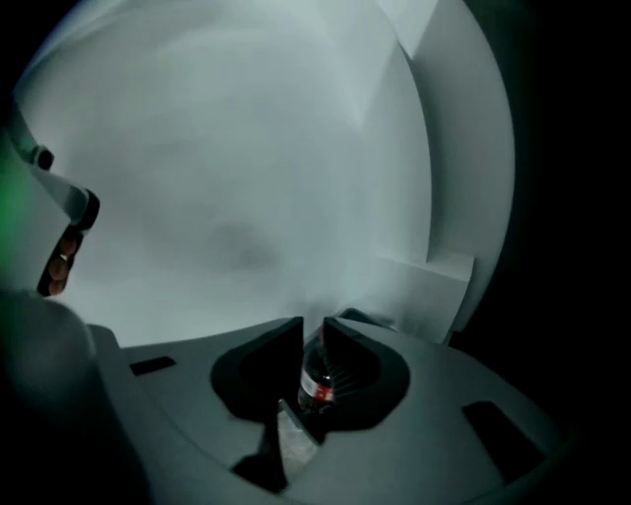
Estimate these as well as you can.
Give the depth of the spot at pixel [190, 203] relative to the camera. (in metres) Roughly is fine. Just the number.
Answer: 0.17
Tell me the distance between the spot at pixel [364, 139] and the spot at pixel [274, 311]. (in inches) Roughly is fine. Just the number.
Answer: 16
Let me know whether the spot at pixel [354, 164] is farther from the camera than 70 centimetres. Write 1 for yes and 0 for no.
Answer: 0
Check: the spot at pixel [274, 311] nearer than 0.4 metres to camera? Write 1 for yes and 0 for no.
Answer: 1
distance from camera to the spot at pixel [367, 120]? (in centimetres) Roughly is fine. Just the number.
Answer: 24
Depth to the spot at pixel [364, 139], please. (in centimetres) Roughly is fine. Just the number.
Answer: 27
